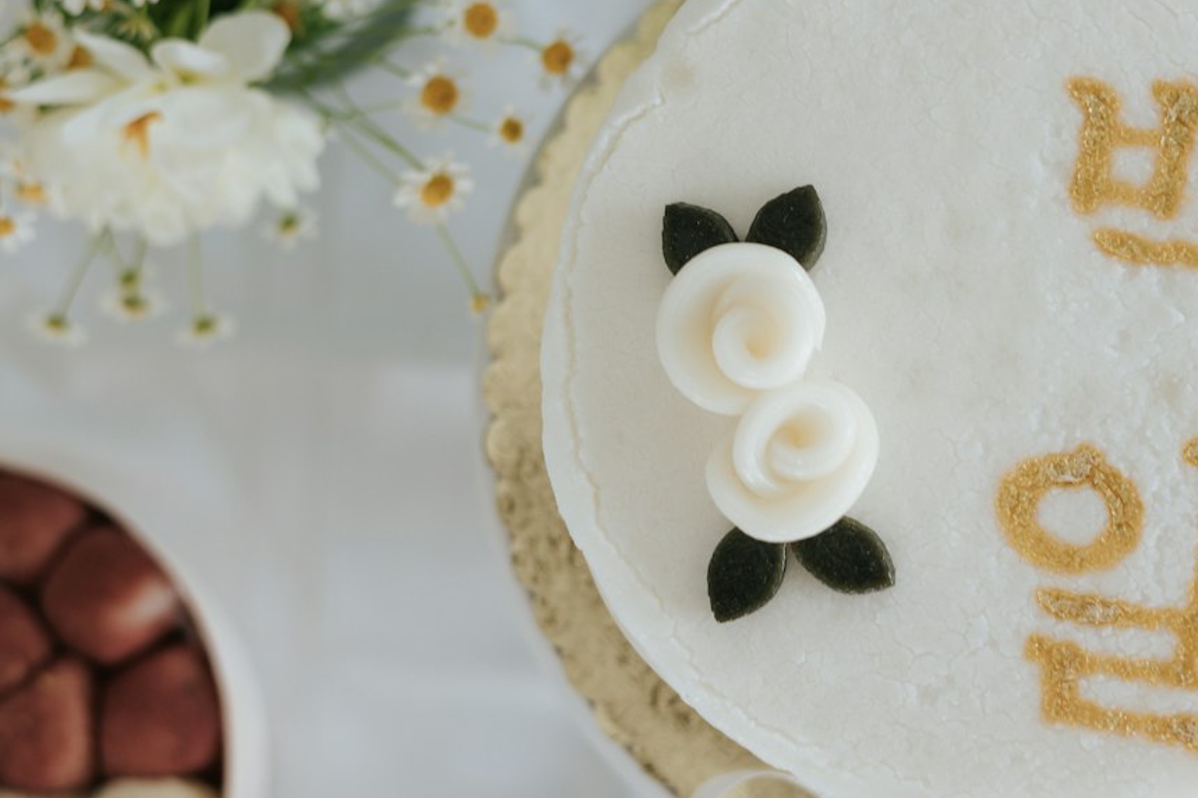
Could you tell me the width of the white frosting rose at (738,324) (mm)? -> 34 millimetres, roughly.
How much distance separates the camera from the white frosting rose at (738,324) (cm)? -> About 52.2 centimetres from the camera.
